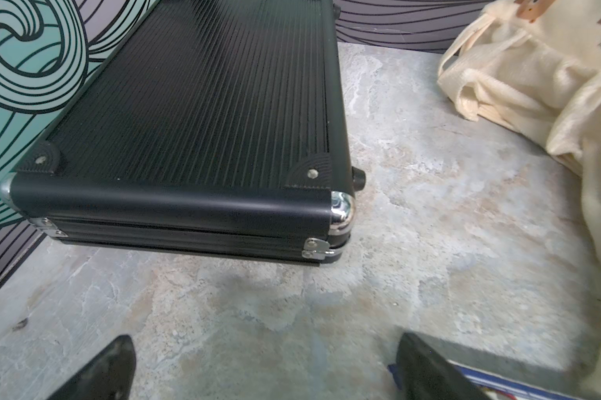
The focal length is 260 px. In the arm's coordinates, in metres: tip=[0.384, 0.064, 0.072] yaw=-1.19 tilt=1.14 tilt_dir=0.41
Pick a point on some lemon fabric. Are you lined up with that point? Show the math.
Lemon fabric: pixel (547, 72)
Where the gripper would land, going straight down: (273, 365)
Error right in the picture ~ 0.212 m
Error up in the picture ~ 0.169 m
Picture right, in the arm's axes = (cos(yaw), sin(yaw)) = (cos(-1.19), sin(-1.19)) = (0.372, -0.928)
Picture up, in the arm's axes = (-sin(yaw), cos(yaw)) = (0.928, 0.372)
Move = error right * picture right + error up * picture up = 0.212 * (0.372, -0.928) + 0.169 * (0.928, 0.372) = (0.236, -0.134) m
New position = tip + move = (0.384, 0.064) + (0.236, -0.134) = (0.620, -0.070) m
Length of the move = sqrt(0.236**2 + (-0.134)**2) = 0.271 m
Lined up (within 0.02 m)? 0.271 >= 0.02, so no
